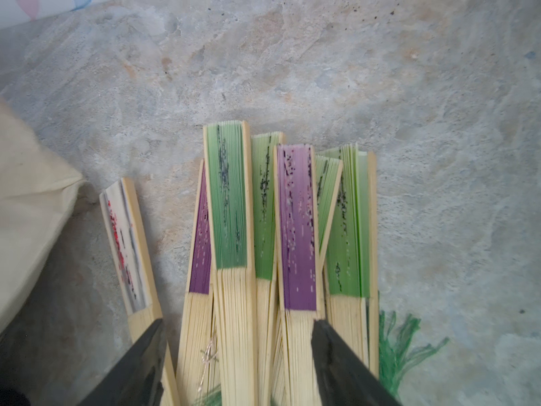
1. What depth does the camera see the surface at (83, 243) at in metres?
0.200 m
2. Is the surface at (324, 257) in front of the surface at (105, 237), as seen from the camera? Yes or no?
yes
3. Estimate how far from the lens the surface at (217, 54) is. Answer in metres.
0.248 m
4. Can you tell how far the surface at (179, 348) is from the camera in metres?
0.170 m
